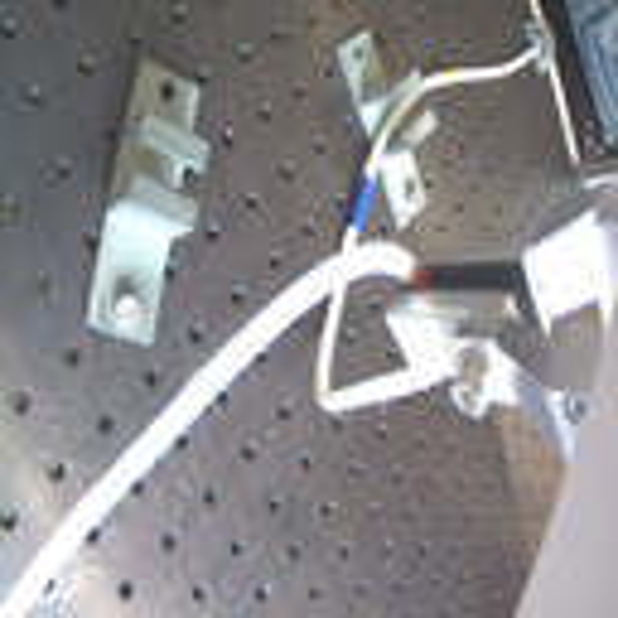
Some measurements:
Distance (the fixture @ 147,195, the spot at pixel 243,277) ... 66mm.
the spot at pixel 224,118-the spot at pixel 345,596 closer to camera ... The spot at pixel 224,118.
